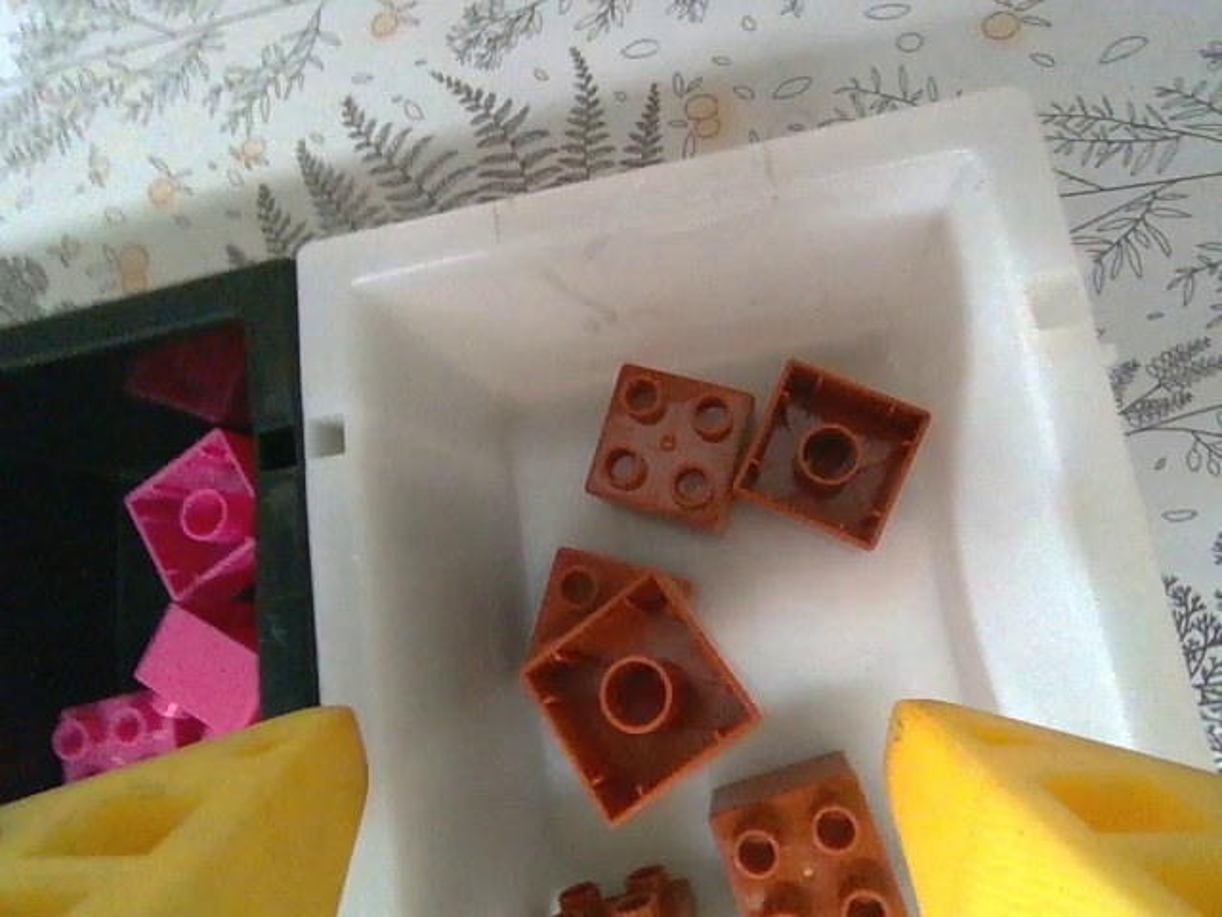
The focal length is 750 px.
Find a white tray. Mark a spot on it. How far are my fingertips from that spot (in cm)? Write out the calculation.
Where the fingertips would meet: at (626, 742), depth ≈ 9.3 cm
White tray: at (888, 249), depth ≈ 13.3 cm
Ahead = object depth − fingertip depth = 13.3 − 9.3 = 4.0 cm
Right of the fingertips ≈ 4.7 cm
Down from the fingertips ≈ -7.3 cm
Straight-line distance = √(ahead² + right² + down²) = √(4.0² + 4.7² + (-7.3)²) = 9.6 cm
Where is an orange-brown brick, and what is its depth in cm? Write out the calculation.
Position in the image: (799, 845)
Edges: (730, 879), (877, 830)
Size in the image = √((877 − 730)² + (879 − 830)²) = 155 px
Physical size ≈ 3.1 cm
Distance from the camera = focal length × physical size ÷ size in the image = 750 × 3.1 ÷ 155 = 15.0 cm
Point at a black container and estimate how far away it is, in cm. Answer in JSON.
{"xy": [83, 593], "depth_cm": 19.9}
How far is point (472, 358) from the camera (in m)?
0.155
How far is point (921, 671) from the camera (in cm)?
16.8
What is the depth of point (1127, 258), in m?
0.176
